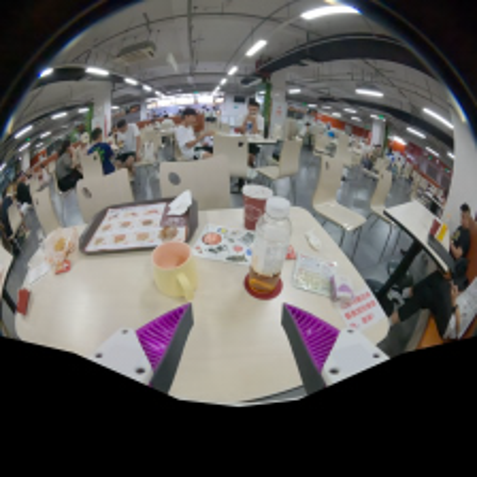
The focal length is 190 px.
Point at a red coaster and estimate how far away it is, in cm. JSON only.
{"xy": [280, 288], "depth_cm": 41.1}
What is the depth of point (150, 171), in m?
3.362
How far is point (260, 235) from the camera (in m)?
0.316
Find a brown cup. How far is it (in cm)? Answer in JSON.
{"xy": [256, 196], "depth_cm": 51.1}
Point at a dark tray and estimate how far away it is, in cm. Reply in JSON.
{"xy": [190, 220], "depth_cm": 56.2}
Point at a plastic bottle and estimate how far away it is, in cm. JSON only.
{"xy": [273, 226], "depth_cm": 30.1}
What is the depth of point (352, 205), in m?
2.649
